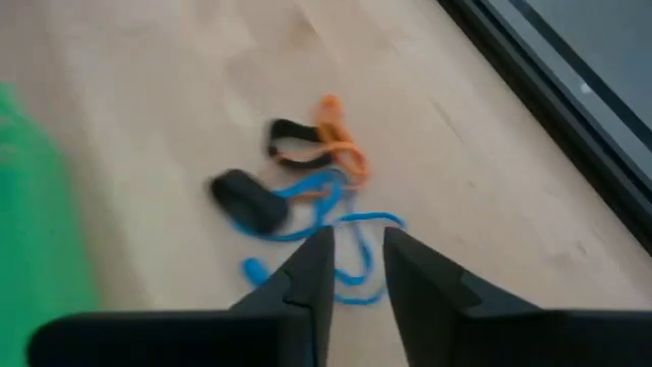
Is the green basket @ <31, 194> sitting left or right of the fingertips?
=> Left
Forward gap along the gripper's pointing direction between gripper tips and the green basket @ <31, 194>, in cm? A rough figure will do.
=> 6 cm
